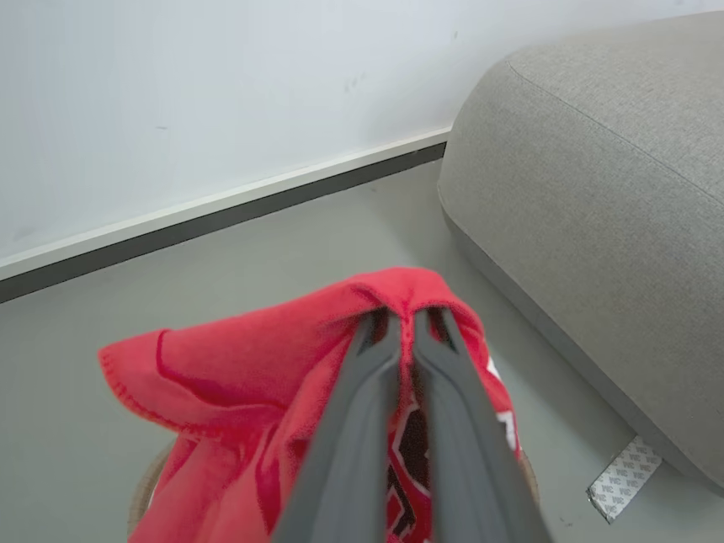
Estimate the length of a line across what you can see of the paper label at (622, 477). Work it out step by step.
Actual span: about 4.6 cm
Edges: (608, 465), (638, 491)
Span in the image = sqrt((638 - 608)^2 + (491 - 465)^2) = 40 px
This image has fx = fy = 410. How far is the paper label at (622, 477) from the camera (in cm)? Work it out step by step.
Distance from the camera = focal length * actual span / span in the image = 410 * 4.6 / 40 = 47.1 cm
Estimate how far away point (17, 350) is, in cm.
50.9
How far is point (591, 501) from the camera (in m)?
0.478
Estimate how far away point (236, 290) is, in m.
0.611
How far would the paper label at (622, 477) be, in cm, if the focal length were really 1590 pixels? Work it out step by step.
Distance from the camera = focal length * actual span / span in the image = 1590 * 4.6 / 40 = 182.8 cm
